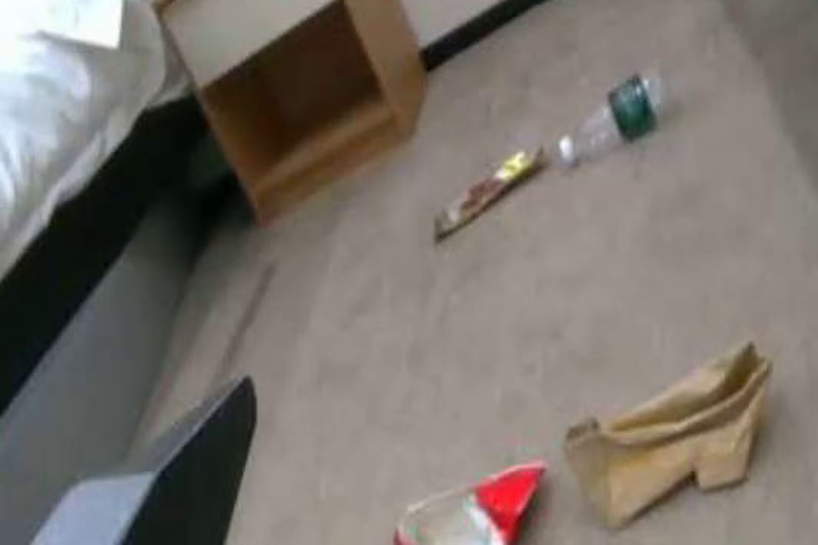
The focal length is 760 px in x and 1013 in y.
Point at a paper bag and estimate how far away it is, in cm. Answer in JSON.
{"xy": [671, 436], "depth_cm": 66.3}
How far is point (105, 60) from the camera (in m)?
1.38
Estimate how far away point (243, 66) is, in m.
1.77
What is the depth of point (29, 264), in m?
1.19
